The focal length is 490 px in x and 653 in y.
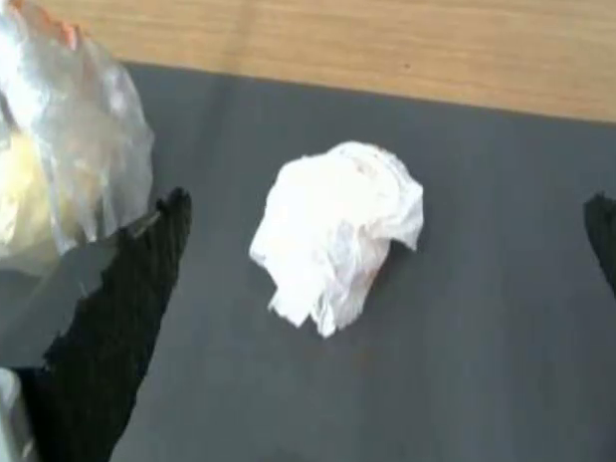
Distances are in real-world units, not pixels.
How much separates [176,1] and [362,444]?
27.9cm

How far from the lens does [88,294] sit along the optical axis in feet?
0.286

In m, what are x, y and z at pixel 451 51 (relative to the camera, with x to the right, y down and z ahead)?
(0.104, -0.098, 0.337)

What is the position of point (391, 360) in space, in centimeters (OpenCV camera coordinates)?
(4.1, 4.8, 23.5)

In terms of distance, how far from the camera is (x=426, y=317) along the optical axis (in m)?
0.245

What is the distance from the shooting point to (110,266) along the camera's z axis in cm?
9.4

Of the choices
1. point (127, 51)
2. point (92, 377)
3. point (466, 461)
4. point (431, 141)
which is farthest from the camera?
point (127, 51)

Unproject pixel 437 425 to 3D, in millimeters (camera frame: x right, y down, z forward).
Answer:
(60, 68, 221)

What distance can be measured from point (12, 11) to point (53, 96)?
2.6 centimetres

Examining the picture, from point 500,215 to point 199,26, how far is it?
23.1 centimetres

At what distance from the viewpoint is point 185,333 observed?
24.1 cm

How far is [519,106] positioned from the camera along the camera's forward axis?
12.36 inches

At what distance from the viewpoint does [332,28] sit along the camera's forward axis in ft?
1.140

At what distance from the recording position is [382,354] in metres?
0.236

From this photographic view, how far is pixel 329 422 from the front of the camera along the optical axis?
0.728ft

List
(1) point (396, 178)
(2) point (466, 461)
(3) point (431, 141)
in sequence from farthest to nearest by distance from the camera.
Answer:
(3) point (431, 141) → (1) point (396, 178) → (2) point (466, 461)

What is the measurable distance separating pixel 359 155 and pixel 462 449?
11.8 centimetres

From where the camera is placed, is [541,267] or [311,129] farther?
[311,129]

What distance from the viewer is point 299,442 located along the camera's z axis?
0.218 metres

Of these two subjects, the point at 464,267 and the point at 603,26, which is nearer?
the point at 464,267

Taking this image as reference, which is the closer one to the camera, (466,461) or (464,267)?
(466,461)

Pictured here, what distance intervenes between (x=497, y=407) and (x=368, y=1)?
0.794ft

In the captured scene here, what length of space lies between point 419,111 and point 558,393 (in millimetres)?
154
